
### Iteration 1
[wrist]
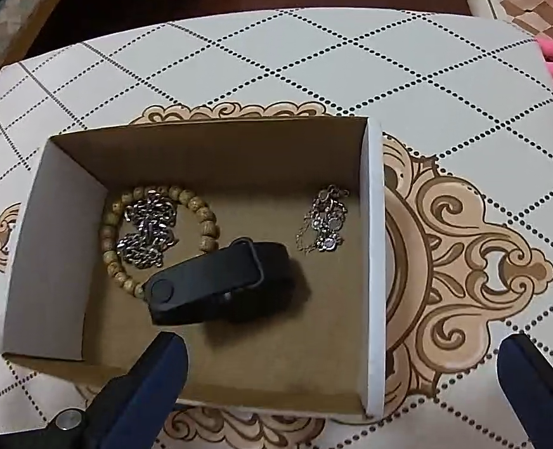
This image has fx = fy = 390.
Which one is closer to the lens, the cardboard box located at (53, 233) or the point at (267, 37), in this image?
The cardboard box located at (53, 233).
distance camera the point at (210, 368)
Around 20.2 cm.
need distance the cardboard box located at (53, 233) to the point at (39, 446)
Around 15.9 cm.

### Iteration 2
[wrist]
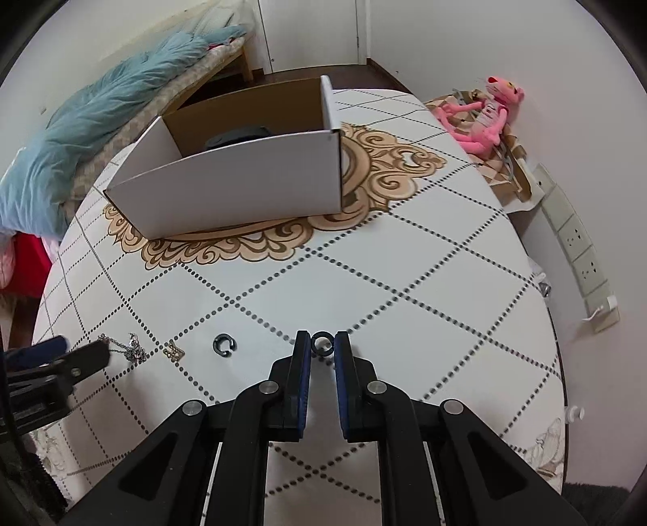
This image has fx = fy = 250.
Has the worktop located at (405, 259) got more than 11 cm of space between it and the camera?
Yes.
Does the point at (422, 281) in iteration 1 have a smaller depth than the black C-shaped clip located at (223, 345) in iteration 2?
No.
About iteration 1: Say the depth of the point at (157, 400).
Around 9.0 cm.
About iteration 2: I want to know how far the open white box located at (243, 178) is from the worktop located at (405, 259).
Around 11.7 cm.
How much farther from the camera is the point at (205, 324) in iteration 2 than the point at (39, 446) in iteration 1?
8.6 cm.
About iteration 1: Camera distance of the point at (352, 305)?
Around 20.0 cm.
